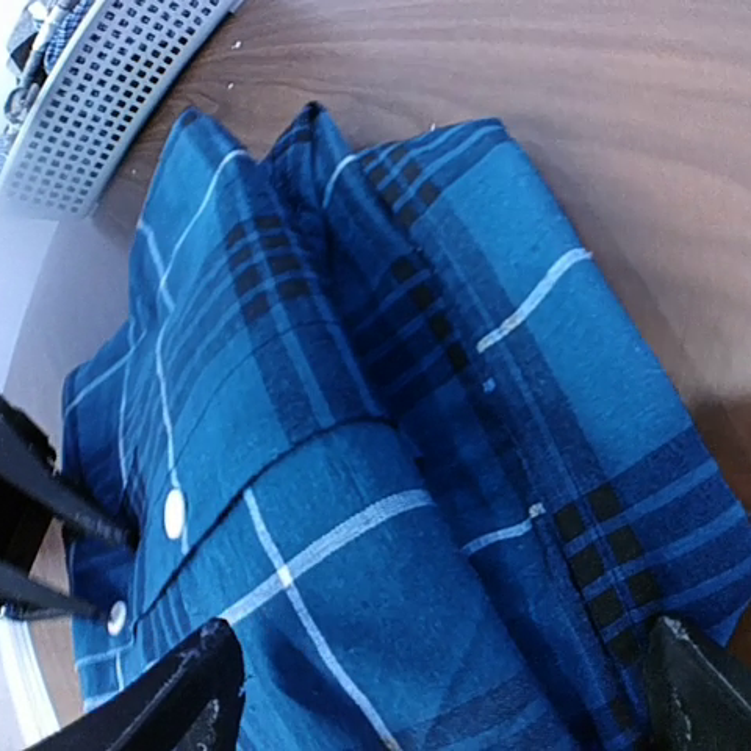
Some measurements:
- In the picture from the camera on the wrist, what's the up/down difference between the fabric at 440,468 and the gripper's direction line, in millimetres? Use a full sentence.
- In the tool frame, the up-or-down offset from the tool line to the fabric at 440,468 is 18 mm up.
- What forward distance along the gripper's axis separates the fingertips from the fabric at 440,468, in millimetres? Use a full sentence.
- The approach depth from the fingertips to the fabric at 440,468 is about 39 mm.
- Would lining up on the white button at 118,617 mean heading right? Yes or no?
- no
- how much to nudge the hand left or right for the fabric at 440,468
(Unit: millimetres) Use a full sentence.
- Seen from the wrist camera, the fabric at 440,468 is offset from the fingertips by 1 mm to the left.
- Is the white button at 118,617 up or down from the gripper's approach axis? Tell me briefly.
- It's down.
